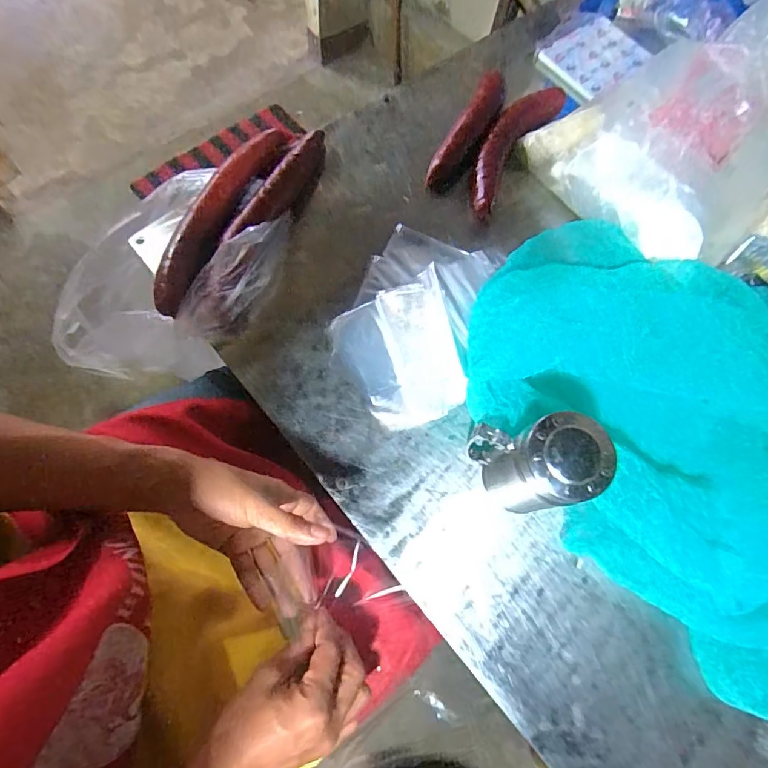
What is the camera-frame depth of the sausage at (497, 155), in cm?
65.0
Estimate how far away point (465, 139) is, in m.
0.629
